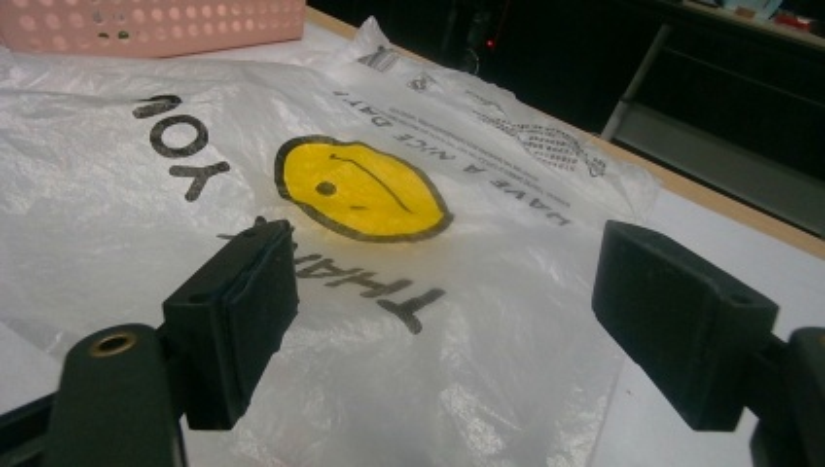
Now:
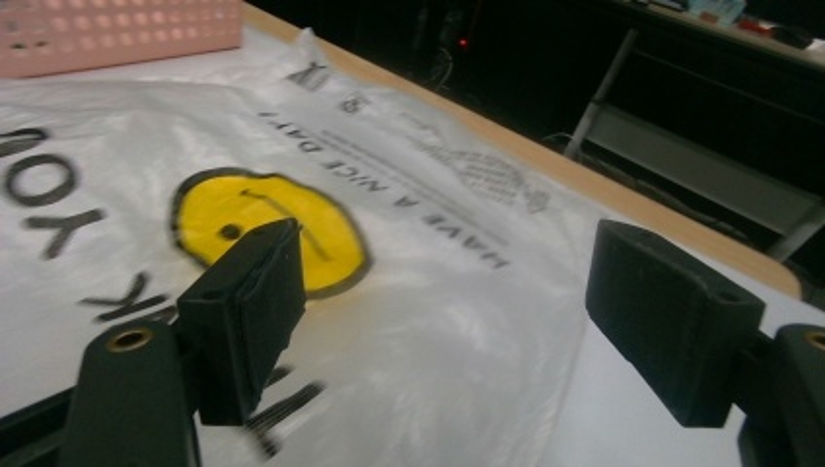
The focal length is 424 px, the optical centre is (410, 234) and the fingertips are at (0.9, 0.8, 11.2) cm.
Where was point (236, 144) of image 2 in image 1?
[320, 117]
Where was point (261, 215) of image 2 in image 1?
[349, 176]
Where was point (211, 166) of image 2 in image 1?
[303, 133]
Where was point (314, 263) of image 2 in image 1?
[402, 214]
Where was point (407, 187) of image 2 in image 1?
[473, 157]
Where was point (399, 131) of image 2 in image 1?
[465, 106]
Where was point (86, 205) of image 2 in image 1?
[214, 158]
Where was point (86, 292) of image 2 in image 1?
[220, 229]
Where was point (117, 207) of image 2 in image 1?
[237, 162]
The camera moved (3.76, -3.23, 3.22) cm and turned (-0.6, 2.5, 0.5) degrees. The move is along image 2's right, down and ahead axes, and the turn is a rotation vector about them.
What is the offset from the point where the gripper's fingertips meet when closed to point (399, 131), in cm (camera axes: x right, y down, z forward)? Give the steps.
Same point in image 1: (465, 106)
Lens distortion: small
Corrected for the turn = (465, 106) rotated by (0.6, -2.5, -0.5) degrees = (445, 101)
Shift in x = 445 - 399 = 46 px
Pixels from centre = 445 - 410 = 35 px
Depth = (focal length * move right - pixels from centre * move ahead) / shift = (424 * 3.76 - 35 * 3.22) / 46 = (1594.24 - 112.7) / 46 = 1481.54 / 46 = 32.2 cm
Right of the camera = (x - centre x) * depth / focal length = (399 - 410) * 32.2 / 424 = -0.8 cm
Down from the camera = (y - centre y) * depth / focal length = (131 - 234) * 32.2 / 424 = -7.8 cm
From the fingertips = (right, down, depth) - fingertips = (-0.8, -7.8, 32.2) - (0.9, 0.8, 11.2) = (-1.7, -8.6, 21.0) cm
Between the fingers? no
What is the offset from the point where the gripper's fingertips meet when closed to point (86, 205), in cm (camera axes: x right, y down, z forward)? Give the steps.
Same point in image 1: (214, 158)
Lens distortion: small
Corrected for the turn = (214, 158) rotated by (0.6, -2.5, -0.5) degrees = (190, 154)
Shift in x = 190 - 86 = 104 px
Pixels from centre = 190 - 410 = -220 px
Depth = (focal length * move right - pixels from centre * move ahead) / shift = (424 * 3.76 - (-220) * 3.22) / 104 = (1594.24 - (-708.4)) / 104 = 2302.64 / 104 = 22.1 cm
Right of the camera: about -17.1 cm
Down from the camera: about -1.5 cm
From the fingertips = (right, down, depth) - fingertips = (-17.1, -1.5, 22.1) - (0.9, 0.8, 11.2) = (-18.0, -2.3, 10.9) cm
Between the fingers? no
